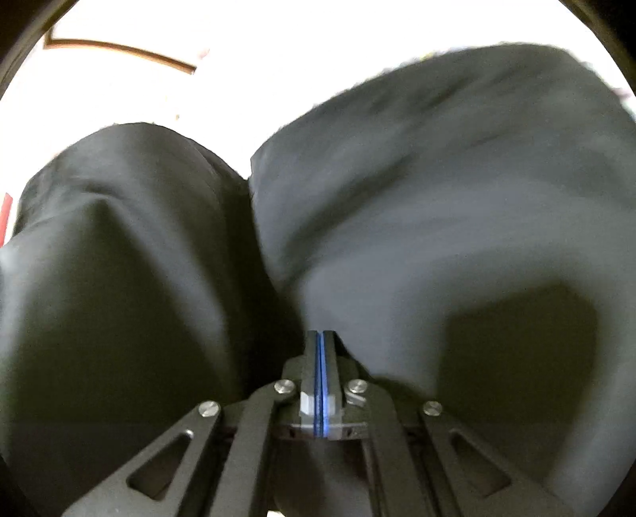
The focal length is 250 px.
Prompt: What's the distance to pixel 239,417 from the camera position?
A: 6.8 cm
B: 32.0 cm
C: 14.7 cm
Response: A

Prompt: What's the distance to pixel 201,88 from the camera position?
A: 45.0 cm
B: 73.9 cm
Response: B

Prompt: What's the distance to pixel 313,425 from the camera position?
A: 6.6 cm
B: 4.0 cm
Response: A

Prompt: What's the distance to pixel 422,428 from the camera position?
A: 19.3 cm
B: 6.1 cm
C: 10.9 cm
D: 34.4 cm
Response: B

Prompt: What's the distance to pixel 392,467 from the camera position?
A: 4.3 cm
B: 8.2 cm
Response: A

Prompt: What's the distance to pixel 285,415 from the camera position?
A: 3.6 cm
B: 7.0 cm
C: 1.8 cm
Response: B

